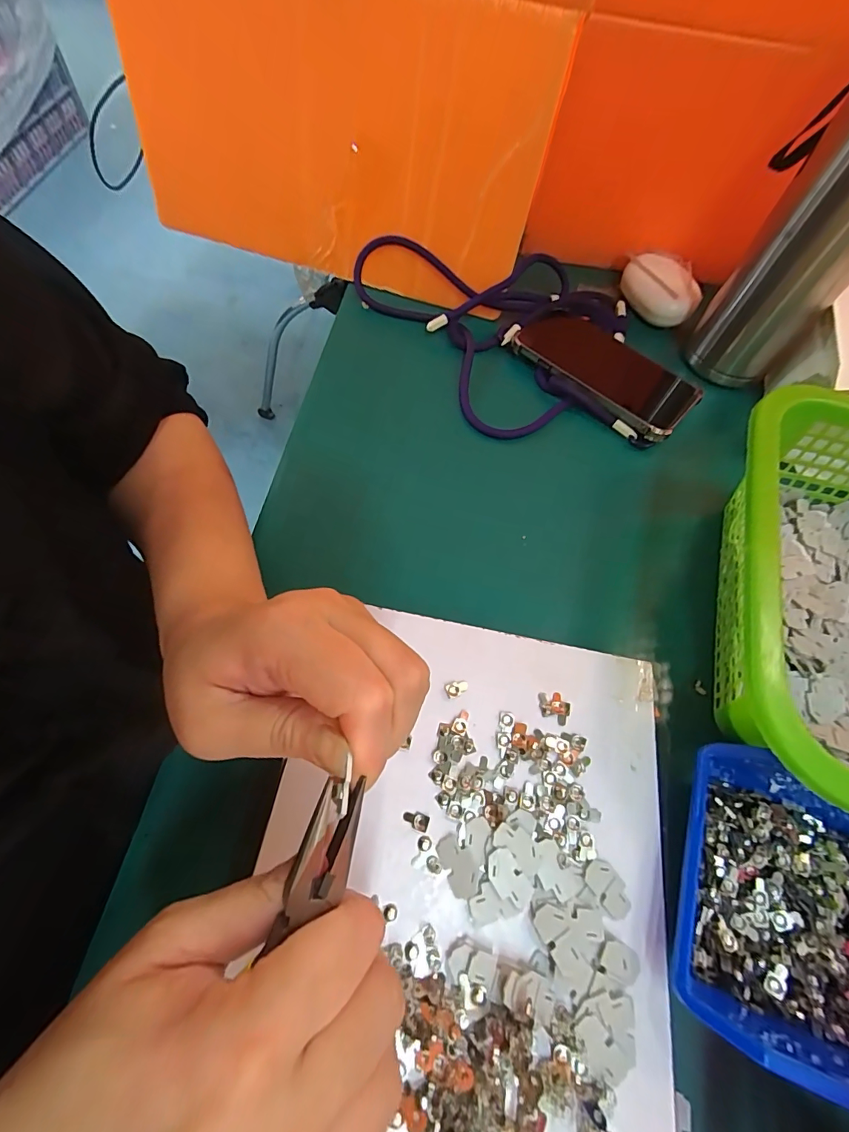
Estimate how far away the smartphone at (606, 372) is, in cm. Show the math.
Opposite edges: (526, 325), (678, 424)
True size across the view ≈ 16.8 cm
Apparent size = √((678 - 526)² + (424 - 325)²) = 181 px
Focal length ≈ 440 px
Distance from the camera = focal length · true size / apparent size = 440 · 16.8 / 181 = 40.8 cm
